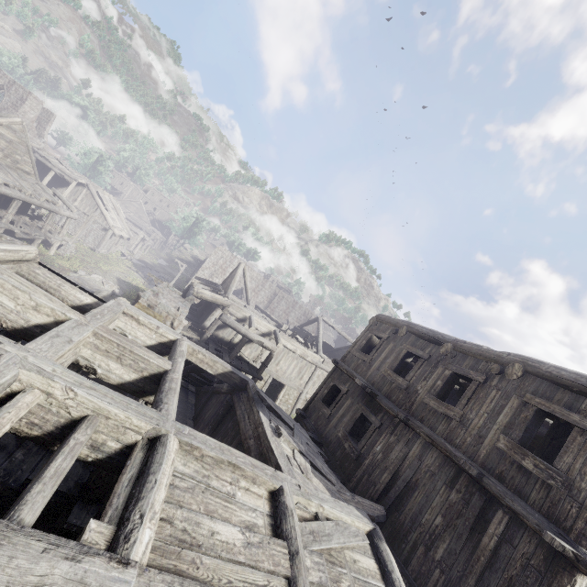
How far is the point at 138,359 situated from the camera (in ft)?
19.9

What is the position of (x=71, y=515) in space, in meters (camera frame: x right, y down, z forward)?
(-4.26, 4.25, 5.62)

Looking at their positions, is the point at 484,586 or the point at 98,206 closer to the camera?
the point at 484,586

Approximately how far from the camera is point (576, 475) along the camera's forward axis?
536cm

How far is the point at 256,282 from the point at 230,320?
18.4m

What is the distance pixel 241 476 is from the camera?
4684 mm

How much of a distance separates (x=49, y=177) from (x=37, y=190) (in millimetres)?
14035

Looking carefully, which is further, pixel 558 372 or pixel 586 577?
pixel 558 372

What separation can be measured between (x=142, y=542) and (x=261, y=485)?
2184mm

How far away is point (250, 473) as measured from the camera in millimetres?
4727

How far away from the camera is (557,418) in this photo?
626 cm

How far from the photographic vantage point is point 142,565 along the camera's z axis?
9.23ft

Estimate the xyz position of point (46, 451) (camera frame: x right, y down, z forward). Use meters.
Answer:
(-5.42, 3.47, 6.43)

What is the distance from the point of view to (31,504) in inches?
110

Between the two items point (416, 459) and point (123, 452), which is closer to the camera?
point (123, 452)

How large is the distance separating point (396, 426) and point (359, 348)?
4346 mm

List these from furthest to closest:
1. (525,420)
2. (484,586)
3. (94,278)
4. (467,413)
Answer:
(94,278), (467,413), (525,420), (484,586)

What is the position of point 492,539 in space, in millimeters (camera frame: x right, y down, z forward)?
(3847, 4749, 5660)

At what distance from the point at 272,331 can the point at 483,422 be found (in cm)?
1685

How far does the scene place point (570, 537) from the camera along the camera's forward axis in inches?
196

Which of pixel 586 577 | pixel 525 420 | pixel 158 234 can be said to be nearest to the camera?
pixel 586 577

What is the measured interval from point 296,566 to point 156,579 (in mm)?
2041

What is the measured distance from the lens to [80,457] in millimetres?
3930
